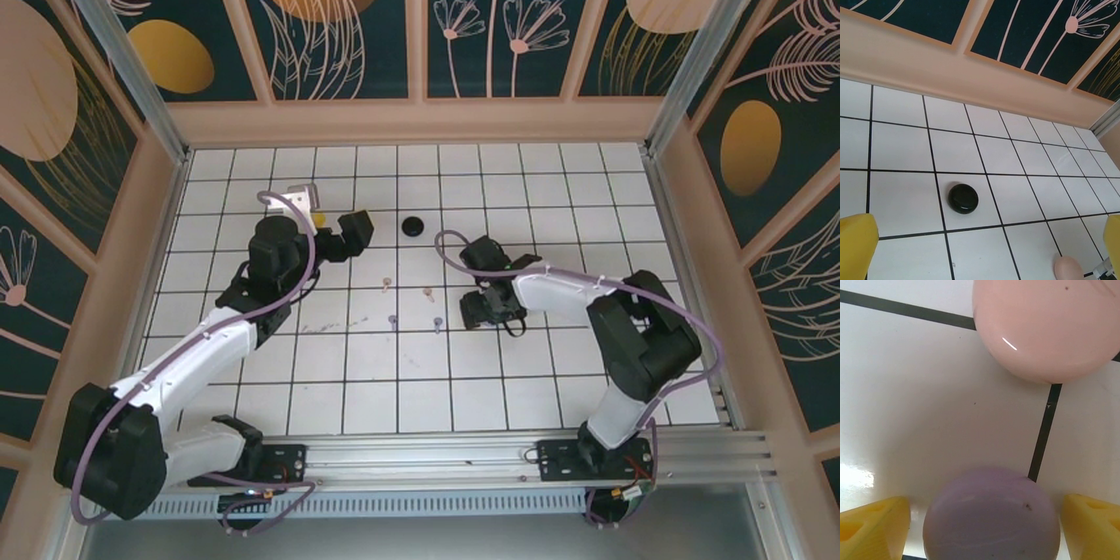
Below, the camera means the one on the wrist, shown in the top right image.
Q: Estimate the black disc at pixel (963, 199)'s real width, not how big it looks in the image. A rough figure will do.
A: 0.05 meters
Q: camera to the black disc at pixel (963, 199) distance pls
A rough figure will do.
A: 0.36 meters
